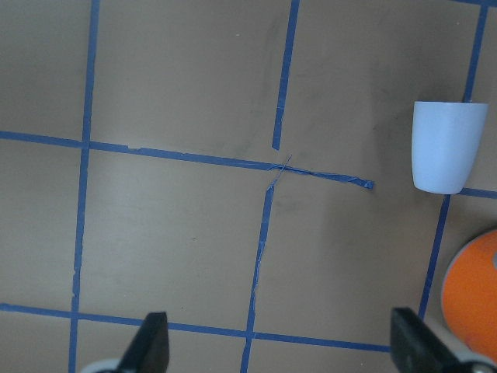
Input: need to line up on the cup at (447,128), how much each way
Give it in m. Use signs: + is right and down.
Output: 0.208, -0.098
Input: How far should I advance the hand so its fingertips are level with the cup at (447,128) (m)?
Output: 0.258
